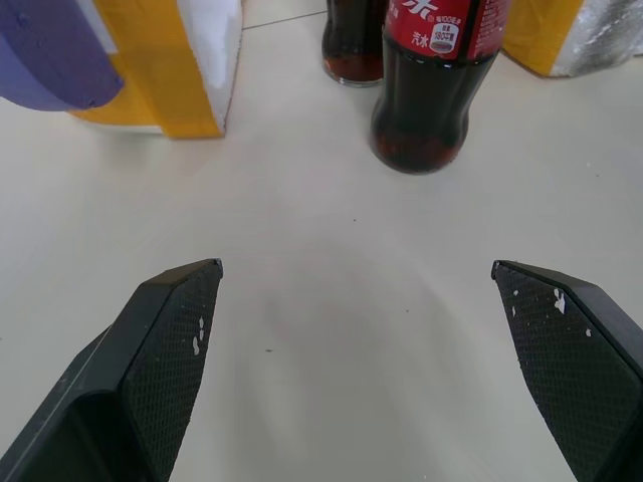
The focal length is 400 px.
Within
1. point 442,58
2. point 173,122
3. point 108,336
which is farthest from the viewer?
point 173,122

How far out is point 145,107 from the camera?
9.68 inches

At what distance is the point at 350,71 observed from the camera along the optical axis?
0.28 meters

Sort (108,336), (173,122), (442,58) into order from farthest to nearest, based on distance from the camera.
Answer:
(173,122)
(442,58)
(108,336)

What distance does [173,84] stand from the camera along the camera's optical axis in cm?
23.2

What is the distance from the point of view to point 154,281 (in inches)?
3.06

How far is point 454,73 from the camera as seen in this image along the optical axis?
0.18 metres

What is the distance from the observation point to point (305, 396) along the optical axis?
182mm

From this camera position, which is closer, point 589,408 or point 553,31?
point 589,408

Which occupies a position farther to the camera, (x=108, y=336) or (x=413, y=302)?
(x=413, y=302)

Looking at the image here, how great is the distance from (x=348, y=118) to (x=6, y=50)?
0.626 feet

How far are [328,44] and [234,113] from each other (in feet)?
0.28

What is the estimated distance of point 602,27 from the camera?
260 mm

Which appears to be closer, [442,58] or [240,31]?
[442,58]

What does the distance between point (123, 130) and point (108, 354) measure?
0.25m

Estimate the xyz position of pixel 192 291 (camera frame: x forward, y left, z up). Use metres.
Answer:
(0.084, 0.027, -0.010)

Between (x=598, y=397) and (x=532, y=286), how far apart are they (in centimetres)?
2.7

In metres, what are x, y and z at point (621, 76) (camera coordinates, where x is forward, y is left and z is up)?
(0.295, -0.226, 0.126)

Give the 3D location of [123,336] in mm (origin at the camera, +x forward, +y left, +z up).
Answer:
(64, 32, -15)

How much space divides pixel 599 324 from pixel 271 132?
0.24m

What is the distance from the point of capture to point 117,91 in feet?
0.72

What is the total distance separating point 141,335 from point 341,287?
0.494 ft

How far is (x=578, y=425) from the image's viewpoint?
0.07 m
